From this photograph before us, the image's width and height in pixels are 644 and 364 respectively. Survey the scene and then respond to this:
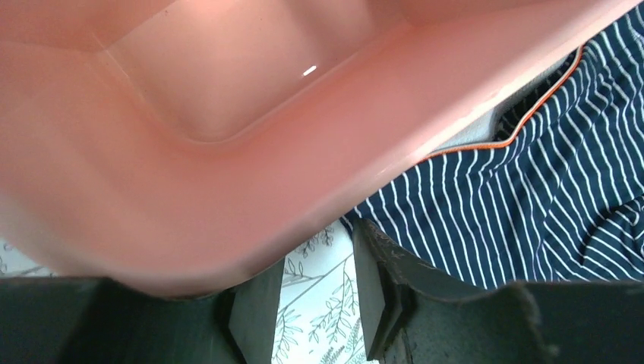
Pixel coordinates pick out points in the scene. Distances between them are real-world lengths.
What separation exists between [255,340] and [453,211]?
125 millimetres

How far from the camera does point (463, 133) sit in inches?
6.32

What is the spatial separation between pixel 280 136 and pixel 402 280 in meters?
0.072

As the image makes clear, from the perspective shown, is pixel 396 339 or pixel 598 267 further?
pixel 598 267

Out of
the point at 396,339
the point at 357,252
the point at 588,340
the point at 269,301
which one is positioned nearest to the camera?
the point at 588,340

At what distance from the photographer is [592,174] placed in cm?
18.5

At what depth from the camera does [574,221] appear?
193 millimetres

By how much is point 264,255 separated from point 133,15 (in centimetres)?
10.0

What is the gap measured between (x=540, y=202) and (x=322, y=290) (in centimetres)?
13.1

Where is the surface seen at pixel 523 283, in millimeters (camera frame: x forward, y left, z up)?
(33, -21, -10)

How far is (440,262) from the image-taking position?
0.178 metres

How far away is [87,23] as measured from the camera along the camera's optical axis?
4.29 inches

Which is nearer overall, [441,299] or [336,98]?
[441,299]

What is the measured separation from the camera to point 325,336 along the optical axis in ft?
0.585

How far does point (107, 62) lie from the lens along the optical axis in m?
0.117

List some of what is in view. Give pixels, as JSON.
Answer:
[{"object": "pink plastic compartment tray", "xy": [227, 189]}]

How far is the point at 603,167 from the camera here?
184 mm

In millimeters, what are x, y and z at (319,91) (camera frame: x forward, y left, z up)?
(135, 2, 39)
